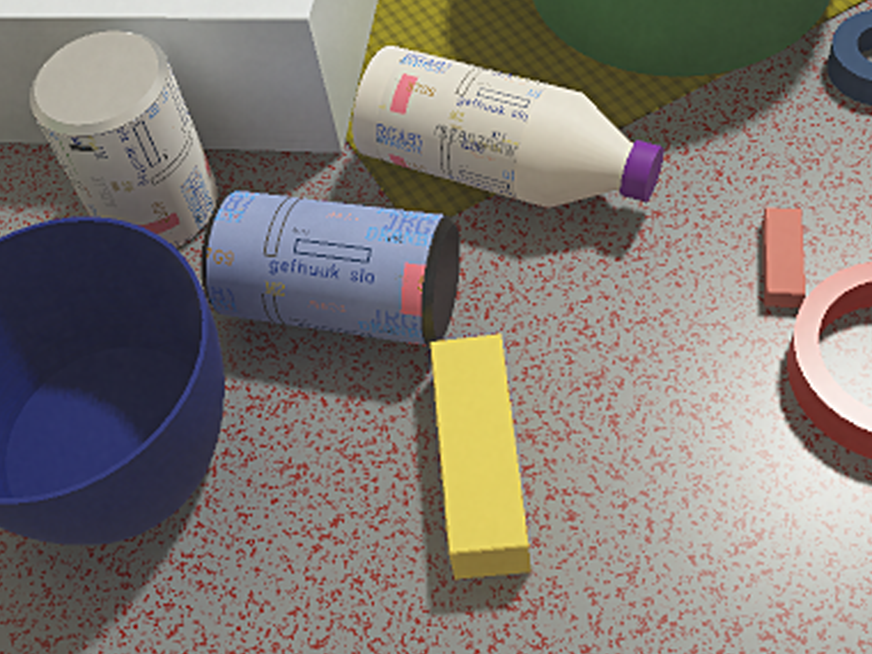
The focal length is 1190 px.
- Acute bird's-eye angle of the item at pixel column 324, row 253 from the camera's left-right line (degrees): 13
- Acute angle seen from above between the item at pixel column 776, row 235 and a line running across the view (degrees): 82
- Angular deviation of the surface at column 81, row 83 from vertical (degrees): 90
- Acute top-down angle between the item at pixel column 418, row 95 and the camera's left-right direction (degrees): 25
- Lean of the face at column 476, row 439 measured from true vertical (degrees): 90
